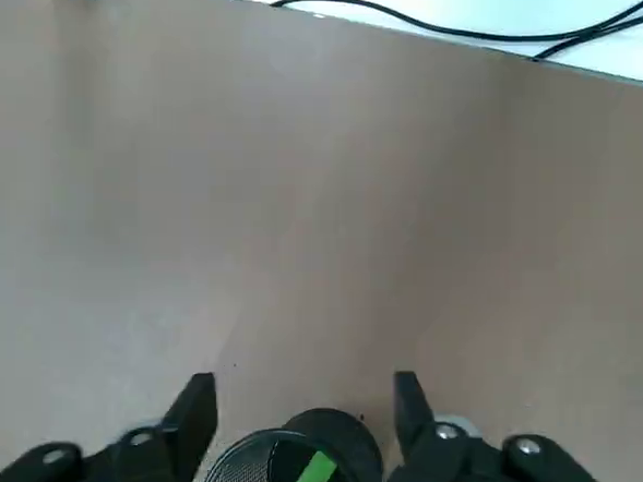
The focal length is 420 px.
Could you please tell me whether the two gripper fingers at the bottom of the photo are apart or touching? The two gripper fingers are apart.
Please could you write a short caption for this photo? Robot gripper above a mostly bare tan surface
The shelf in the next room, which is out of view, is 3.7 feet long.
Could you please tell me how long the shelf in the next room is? The shelf in the next room is 3.7 feet long.
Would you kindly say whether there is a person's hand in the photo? No, there isn't a person's hand in the photo.
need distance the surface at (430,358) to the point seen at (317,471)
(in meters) That's roughly 0.105m.
